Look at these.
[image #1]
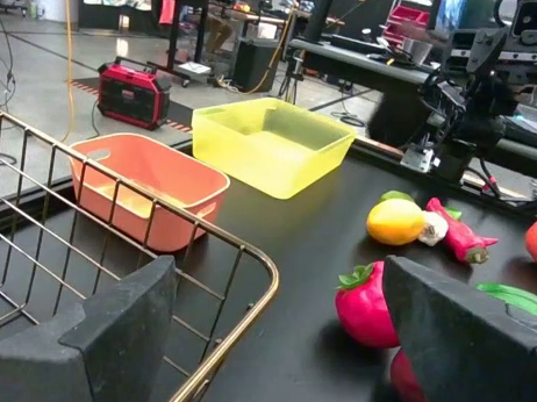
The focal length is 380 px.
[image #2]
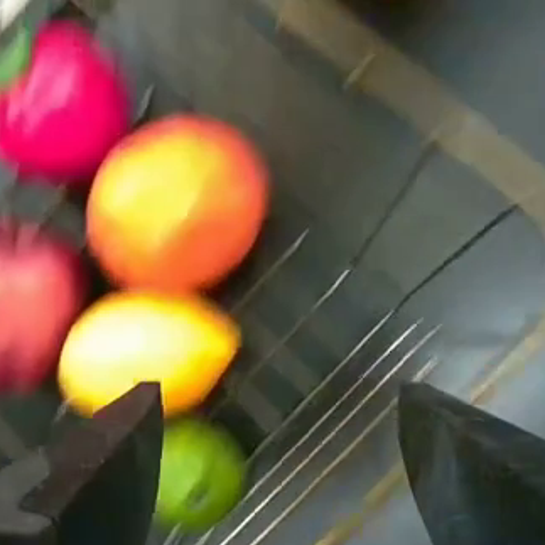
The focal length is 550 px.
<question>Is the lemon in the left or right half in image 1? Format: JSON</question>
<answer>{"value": "right"}</answer>
